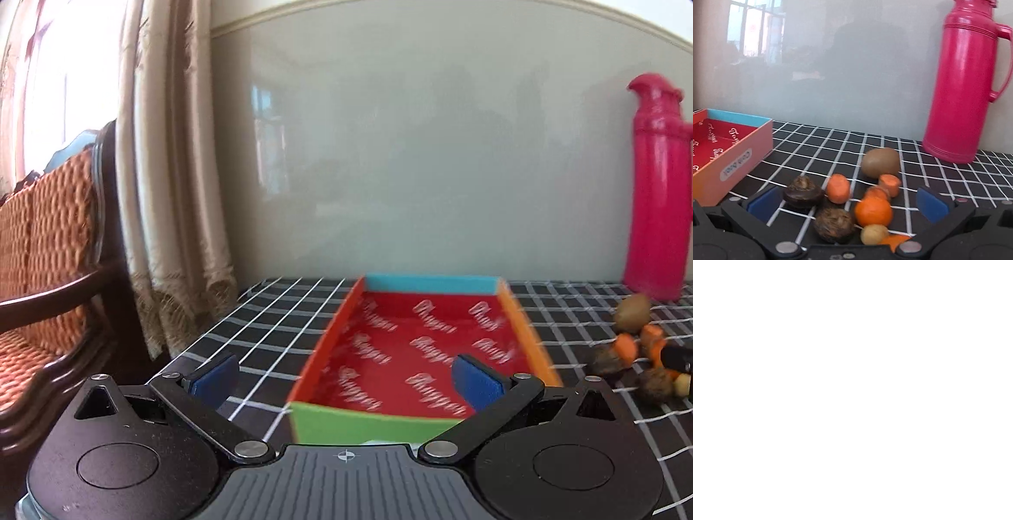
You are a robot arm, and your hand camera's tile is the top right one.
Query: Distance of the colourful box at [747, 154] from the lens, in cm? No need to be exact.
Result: Estimated at 27 cm.
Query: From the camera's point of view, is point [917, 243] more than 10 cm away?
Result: No
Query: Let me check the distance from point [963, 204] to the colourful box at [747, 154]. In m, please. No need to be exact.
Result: Just about 0.28 m.
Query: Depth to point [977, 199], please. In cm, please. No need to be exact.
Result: The depth is 28 cm.
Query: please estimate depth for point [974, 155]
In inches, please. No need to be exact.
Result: Approximately 16 in.
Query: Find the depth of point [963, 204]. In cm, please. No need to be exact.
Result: About 8 cm.
